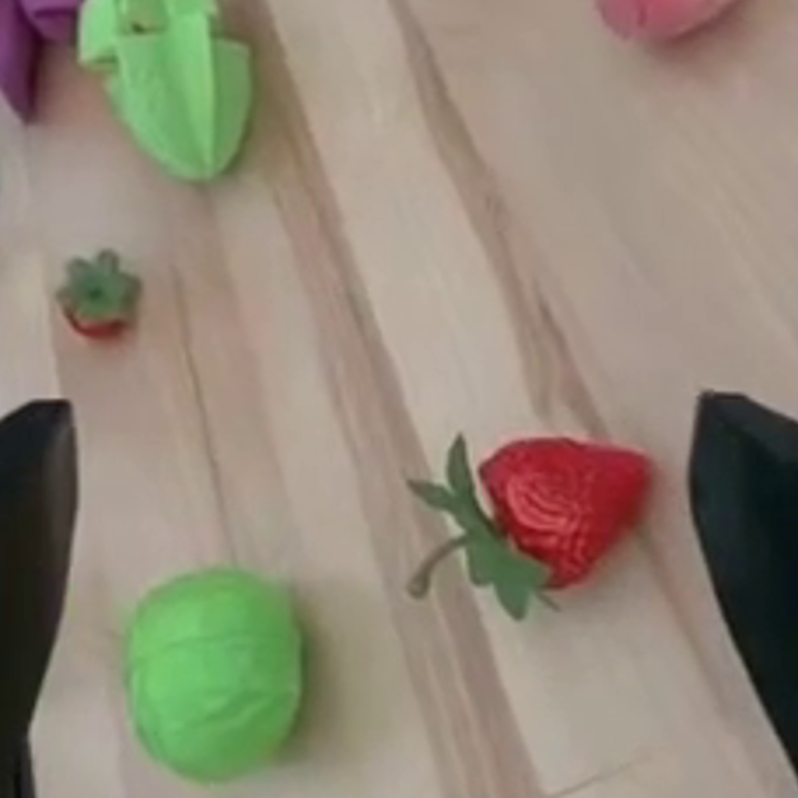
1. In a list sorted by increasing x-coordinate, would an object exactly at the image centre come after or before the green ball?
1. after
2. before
1
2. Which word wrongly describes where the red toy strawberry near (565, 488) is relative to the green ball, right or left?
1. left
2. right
1
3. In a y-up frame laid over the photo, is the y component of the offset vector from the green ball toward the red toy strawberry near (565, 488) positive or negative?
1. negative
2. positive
2
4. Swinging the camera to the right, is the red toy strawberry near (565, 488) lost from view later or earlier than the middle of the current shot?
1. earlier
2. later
2
